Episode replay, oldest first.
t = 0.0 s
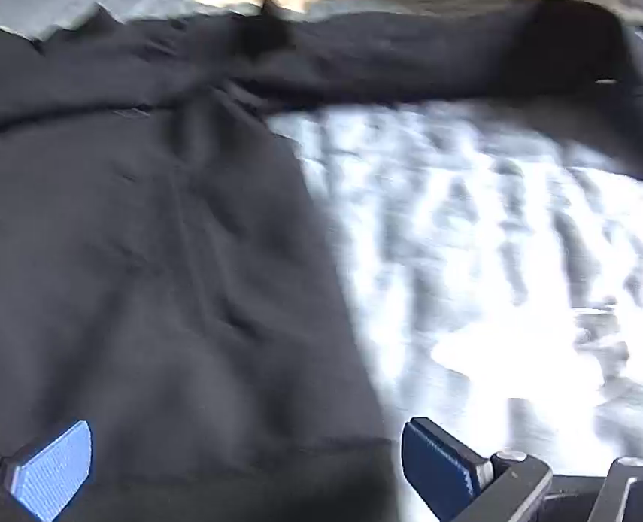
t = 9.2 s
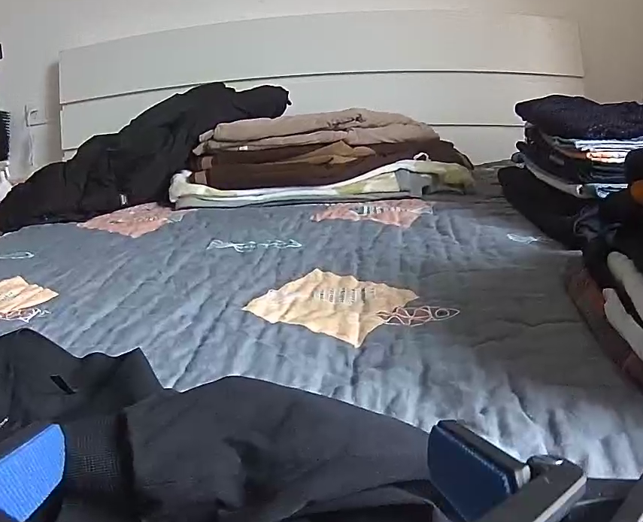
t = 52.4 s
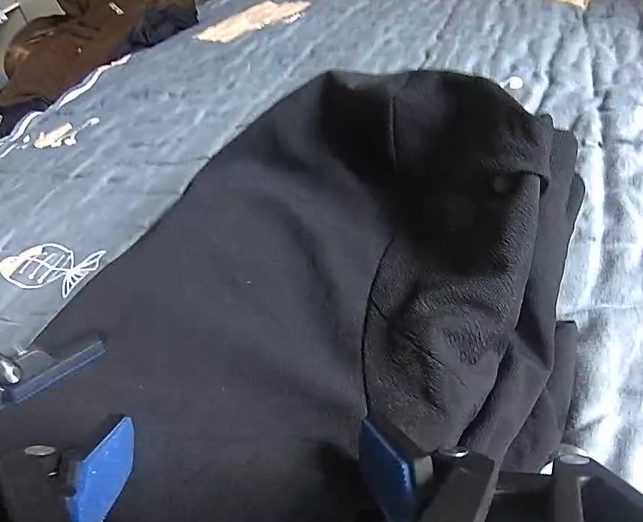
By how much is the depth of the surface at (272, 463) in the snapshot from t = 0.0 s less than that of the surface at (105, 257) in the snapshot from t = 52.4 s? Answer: 25.3 cm
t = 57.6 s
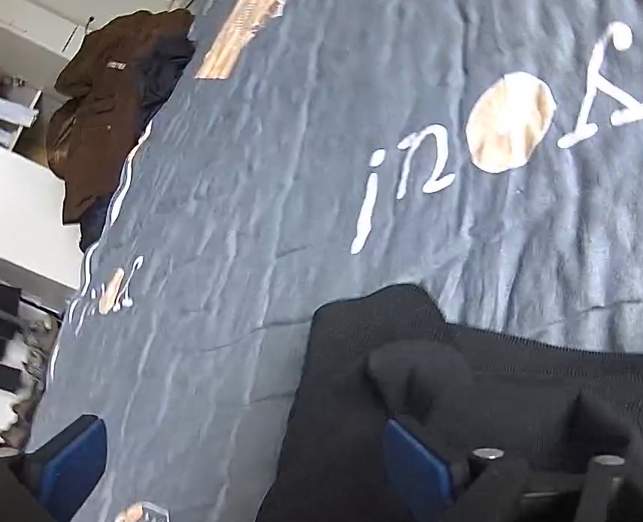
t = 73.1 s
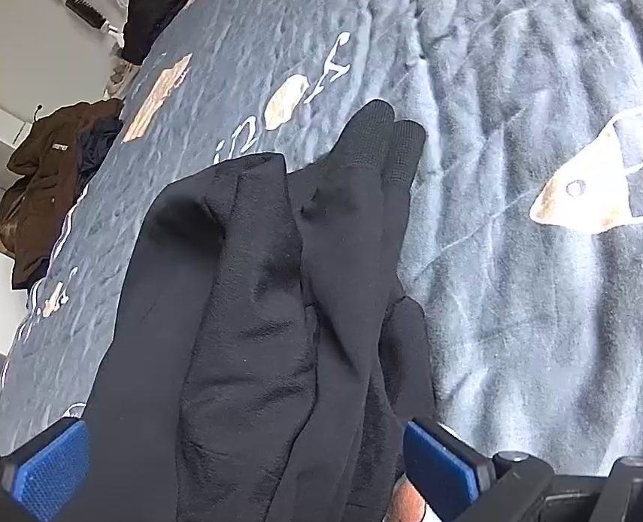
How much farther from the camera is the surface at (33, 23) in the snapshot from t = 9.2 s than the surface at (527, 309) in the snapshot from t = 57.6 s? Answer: 142.9 cm
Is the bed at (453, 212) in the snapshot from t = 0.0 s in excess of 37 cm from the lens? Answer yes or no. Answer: No
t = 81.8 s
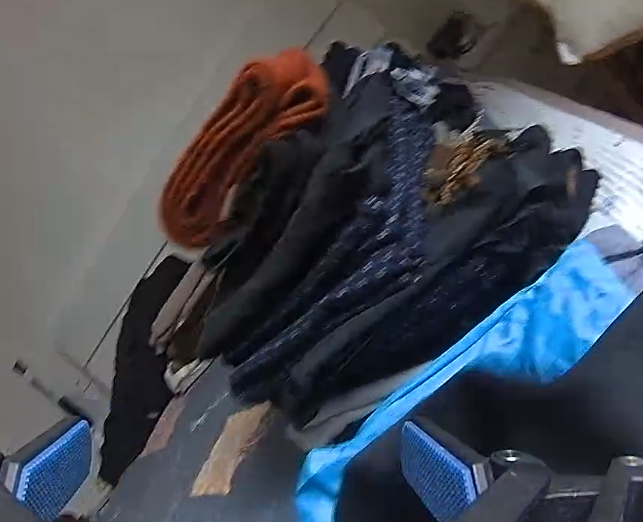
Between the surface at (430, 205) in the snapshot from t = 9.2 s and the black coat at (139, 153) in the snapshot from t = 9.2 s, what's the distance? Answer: 68.3 cm
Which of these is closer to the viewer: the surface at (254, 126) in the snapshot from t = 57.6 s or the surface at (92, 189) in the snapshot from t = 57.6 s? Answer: The surface at (254, 126) in the snapshot from t = 57.6 s
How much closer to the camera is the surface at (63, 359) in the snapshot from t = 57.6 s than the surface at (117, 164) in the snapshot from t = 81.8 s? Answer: 94.8 cm
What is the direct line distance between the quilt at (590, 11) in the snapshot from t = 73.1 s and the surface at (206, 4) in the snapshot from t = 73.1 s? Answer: 98.4 cm
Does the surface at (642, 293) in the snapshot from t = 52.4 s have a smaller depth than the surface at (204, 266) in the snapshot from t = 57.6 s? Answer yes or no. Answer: Yes
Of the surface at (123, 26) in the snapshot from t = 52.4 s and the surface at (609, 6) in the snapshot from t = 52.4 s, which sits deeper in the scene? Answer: The surface at (123, 26) in the snapshot from t = 52.4 s
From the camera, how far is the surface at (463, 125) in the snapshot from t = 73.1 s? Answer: 28.6 cm
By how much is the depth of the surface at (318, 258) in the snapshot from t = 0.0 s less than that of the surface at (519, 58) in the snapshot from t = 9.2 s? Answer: 128.0 cm
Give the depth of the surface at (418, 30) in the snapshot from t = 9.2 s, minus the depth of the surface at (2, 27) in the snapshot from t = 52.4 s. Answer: -43.4 cm
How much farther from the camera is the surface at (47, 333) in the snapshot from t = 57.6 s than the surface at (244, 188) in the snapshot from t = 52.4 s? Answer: 175.9 cm
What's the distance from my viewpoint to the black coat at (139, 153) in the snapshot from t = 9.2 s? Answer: 127.6 cm
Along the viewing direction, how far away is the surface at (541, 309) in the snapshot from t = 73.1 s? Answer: 19.8 cm
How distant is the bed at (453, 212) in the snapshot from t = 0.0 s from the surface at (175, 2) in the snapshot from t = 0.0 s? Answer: 57.5 cm
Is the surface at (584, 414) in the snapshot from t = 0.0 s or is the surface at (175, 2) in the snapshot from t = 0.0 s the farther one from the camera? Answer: The surface at (175, 2) in the snapshot from t = 0.0 s
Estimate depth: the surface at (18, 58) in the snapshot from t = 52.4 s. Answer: 131.8 cm
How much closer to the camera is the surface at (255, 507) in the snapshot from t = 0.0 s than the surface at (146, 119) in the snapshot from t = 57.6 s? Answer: 78.6 cm
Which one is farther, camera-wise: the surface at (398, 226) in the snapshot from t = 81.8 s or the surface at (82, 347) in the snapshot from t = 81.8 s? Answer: The surface at (82, 347) in the snapshot from t = 81.8 s
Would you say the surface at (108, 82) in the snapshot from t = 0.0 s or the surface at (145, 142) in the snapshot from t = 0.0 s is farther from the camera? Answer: The surface at (108, 82) in the snapshot from t = 0.0 s
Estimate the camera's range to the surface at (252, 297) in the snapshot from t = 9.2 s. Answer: 73.6 cm
